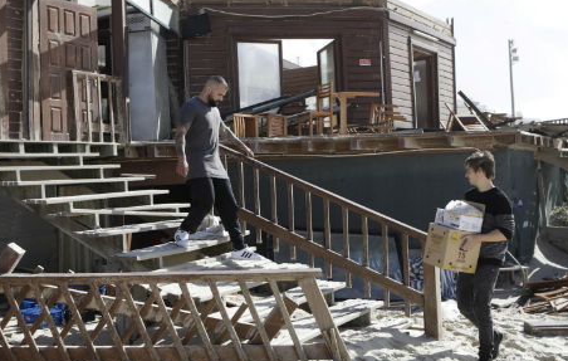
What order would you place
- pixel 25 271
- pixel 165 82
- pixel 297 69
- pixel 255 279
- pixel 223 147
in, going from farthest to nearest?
1. pixel 297 69
2. pixel 165 82
3. pixel 25 271
4. pixel 223 147
5. pixel 255 279

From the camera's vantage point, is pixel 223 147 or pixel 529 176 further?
pixel 529 176

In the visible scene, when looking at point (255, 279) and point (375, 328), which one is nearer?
point (255, 279)

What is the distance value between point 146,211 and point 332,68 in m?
7.11

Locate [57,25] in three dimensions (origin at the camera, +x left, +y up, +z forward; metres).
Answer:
(3.62, 2.47, 8.74)

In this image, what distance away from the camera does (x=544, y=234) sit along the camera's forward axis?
11734 mm

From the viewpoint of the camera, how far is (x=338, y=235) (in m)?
9.68

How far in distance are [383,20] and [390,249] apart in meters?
5.35

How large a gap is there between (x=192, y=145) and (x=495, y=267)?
8.98ft

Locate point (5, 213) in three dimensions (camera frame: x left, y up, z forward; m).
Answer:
(4.61, -0.54, 9.08)

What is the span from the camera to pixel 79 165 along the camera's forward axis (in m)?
7.04

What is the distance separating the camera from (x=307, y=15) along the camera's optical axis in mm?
11700

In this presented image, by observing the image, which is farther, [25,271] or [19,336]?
[25,271]

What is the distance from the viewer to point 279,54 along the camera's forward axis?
1226cm

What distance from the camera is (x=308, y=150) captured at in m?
8.97

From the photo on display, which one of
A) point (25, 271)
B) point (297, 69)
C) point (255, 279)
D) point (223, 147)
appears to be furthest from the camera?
point (297, 69)

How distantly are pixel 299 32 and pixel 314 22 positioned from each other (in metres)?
0.40

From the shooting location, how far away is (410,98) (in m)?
12.9

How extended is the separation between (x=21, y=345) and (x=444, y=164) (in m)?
7.26

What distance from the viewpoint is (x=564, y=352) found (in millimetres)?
4751

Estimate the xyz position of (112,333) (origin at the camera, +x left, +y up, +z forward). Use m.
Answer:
(1.21, -1.08, 3.93)

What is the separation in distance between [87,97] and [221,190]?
358 cm

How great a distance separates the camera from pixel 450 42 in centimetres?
1440
